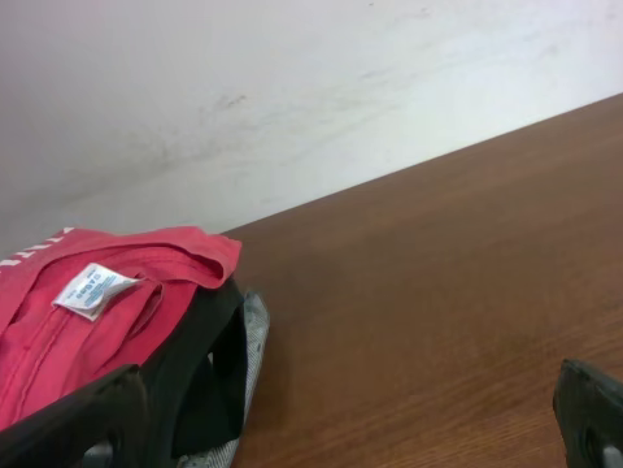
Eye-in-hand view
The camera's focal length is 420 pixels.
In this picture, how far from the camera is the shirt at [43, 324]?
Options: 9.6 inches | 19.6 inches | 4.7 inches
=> 9.6 inches
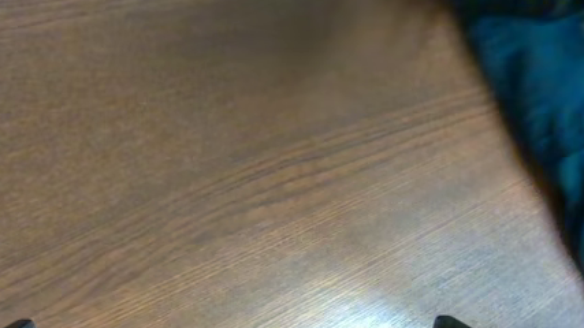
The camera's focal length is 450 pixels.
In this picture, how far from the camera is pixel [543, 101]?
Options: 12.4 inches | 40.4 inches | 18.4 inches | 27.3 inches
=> 18.4 inches
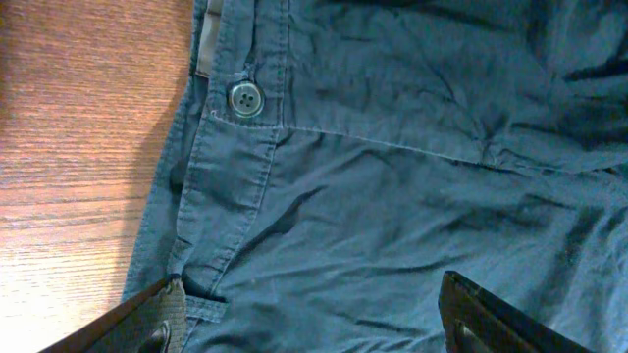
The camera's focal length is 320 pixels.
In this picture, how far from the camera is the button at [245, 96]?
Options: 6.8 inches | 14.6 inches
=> 6.8 inches
